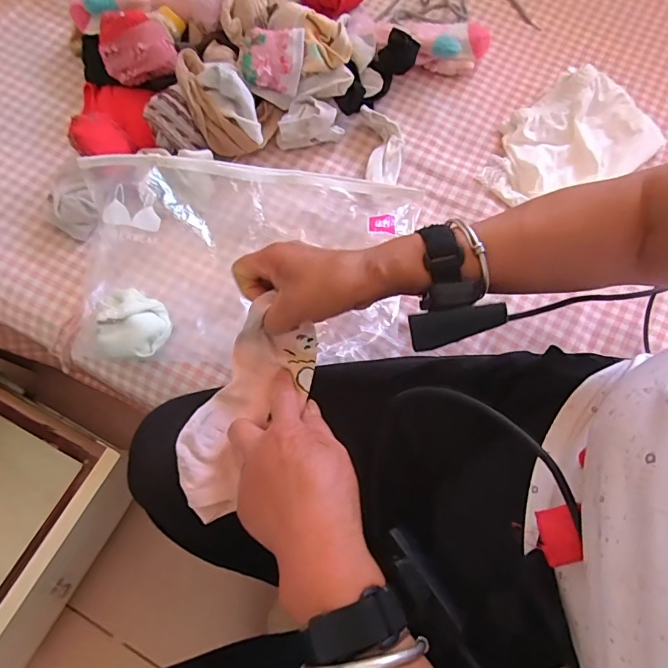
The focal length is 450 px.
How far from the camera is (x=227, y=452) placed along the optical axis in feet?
1.197

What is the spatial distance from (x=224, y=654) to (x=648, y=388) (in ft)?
1.191

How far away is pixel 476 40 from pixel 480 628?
0.674 metres

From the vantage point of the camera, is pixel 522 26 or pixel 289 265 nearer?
pixel 289 265

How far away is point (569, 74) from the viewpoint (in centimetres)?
59.8

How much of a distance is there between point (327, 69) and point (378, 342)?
13.14 inches

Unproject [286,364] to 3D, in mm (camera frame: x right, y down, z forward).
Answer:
(-41, 26, 389)

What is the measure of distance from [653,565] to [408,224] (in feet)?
1.328

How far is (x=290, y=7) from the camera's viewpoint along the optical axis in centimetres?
53.0

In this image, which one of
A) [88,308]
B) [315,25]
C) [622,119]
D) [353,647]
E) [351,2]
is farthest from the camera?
[351,2]

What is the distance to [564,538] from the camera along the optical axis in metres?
0.247

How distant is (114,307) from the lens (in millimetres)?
479

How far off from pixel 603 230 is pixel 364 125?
38.9cm

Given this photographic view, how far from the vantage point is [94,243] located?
1.717 feet

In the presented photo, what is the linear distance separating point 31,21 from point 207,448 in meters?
0.645

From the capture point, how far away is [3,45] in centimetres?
59.5

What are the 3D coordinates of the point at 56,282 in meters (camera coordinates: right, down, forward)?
(-0.315, -0.059, 0.513)

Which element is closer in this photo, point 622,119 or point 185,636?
point 622,119

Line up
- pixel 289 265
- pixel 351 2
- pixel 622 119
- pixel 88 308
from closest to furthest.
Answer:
pixel 289 265, pixel 88 308, pixel 622 119, pixel 351 2

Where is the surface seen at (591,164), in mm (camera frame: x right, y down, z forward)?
(330, -216, 578)

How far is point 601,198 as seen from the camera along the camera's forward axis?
0.310 m

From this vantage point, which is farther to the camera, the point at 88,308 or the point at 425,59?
the point at 425,59

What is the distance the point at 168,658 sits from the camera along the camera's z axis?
66.8 cm
